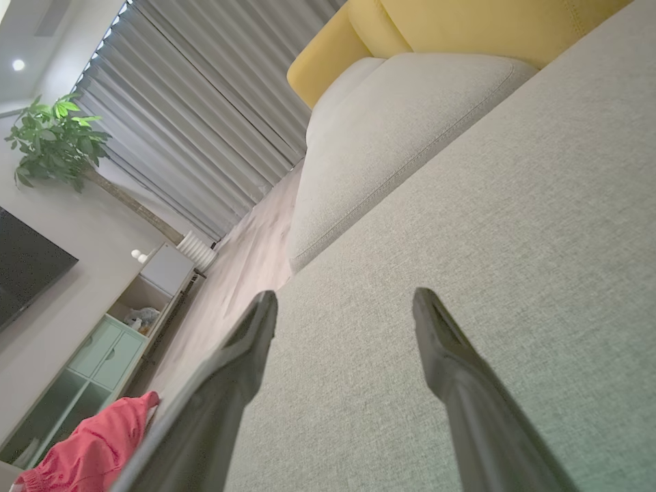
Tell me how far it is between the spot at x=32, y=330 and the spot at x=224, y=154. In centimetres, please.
Around 235.5 cm, point to point.

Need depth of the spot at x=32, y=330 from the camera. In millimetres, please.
Maybe 2178 mm.

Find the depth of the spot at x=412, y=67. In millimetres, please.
About 931 mm from the camera.

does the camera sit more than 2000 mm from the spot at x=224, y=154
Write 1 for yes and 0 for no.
1

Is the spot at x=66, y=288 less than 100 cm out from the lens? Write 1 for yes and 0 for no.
0

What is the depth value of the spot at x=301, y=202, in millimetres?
Its depth is about 844 mm.

